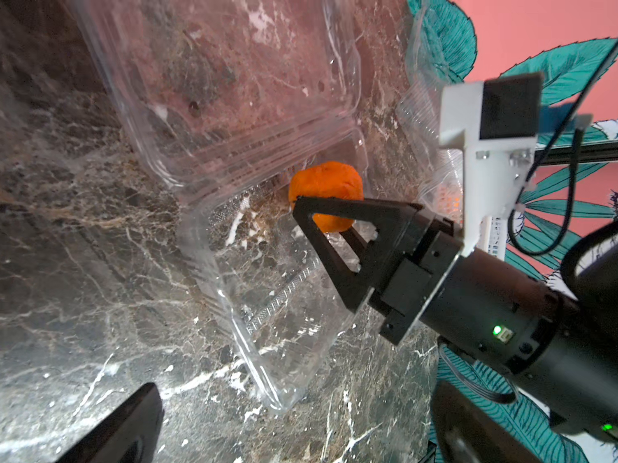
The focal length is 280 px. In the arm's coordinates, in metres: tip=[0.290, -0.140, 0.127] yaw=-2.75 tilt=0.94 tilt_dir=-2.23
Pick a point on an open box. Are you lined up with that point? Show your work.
Open box: at (272, 325)
Where the gripper would land, going straight down: (153, 321)
Error right in the picture ≈ 0.099 m
Error up in the picture ≈ -0.029 m
Picture right, in the arm's axes = (cos(yaw), sin(yaw)) = (cos(-2.75), sin(-2.75)) = (-0.924, -0.382)
Picture up, in the arm's axes = (-sin(yaw), cos(yaw)) = (0.382, -0.924)
Move = error right × picture right + error up × picture up = 0.099 × (-0.924, -0.382) + (-0.029) × (0.382, -0.924) = (-0.103, -0.011) m
New position = tip + move = (0.290, -0.140) + (-0.103, -0.011) = (0.187, -0.151) m
Distance to move = √((-0.103)² + (-0.011)²) = 0.104 m
Lined up (within 0.02 m)? 0.104 ≥ 0.02, so no
